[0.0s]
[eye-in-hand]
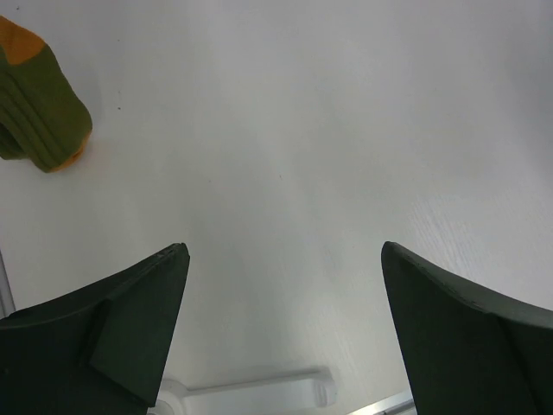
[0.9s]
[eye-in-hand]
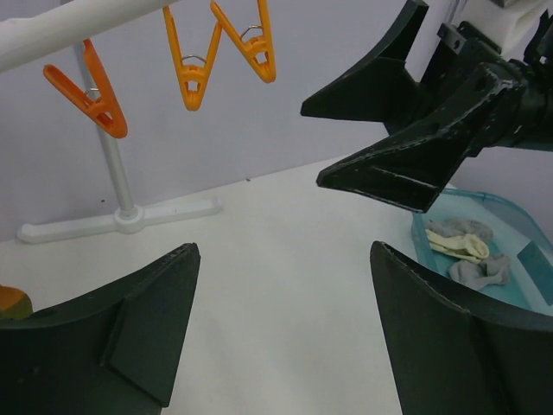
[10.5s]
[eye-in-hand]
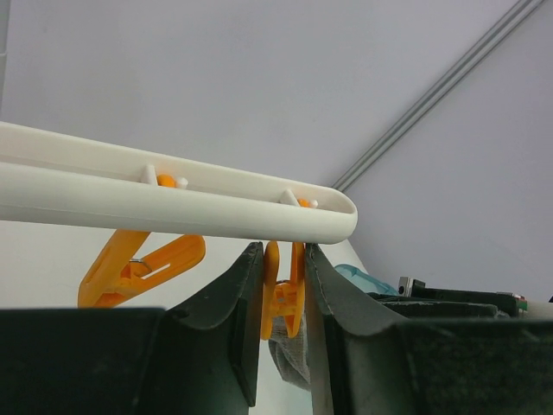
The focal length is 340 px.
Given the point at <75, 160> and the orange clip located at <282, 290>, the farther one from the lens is the orange clip located at <282, 290>.
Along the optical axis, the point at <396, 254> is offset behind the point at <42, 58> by 519 mm.
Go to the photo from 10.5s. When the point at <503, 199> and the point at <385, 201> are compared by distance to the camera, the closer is the point at <503, 199>.
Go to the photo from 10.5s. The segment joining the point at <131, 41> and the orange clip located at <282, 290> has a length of 417 mm.
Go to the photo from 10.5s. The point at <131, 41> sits 423 mm from the camera.
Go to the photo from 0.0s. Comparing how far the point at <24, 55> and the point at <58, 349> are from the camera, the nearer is the point at <58, 349>.
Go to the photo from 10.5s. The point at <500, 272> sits 733 mm from the camera.
